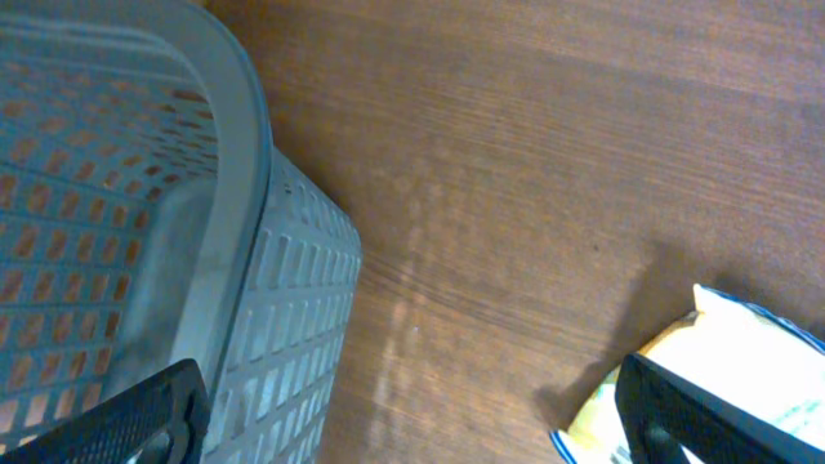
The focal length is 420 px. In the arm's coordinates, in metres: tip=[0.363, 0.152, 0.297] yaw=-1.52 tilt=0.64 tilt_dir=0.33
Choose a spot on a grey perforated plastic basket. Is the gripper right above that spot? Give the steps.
Grey perforated plastic basket: pixel (182, 249)
Spot straight below the gripper: (480, 320)
Offset right in the picture: about -0.305 m
Offset up in the picture: about 0.069 m
Picture right, in the arm's axes = (cos(yaw), sin(yaw)) = (cos(-1.52), sin(-1.52)) = (0.051, -0.999)
Picture up, in the arm's axes = (-sin(yaw), cos(yaw)) = (0.999, 0.051)
Move = offset right * picture right + offset up * picture up = -0.305 * (0.051, -0.999) + 0.069 * (0.999, 0.051) = (0.053, 0.308) m
New position = tip + move = (0.363, 0.152) + (0.053, 0.308) = (0.416, 0.460) m
Length of the move = sqrt(0.053^2 + 0.308^2) = 0.313 m
Lined up (within 0.02 m)? 0.313 >= 0.02, so no
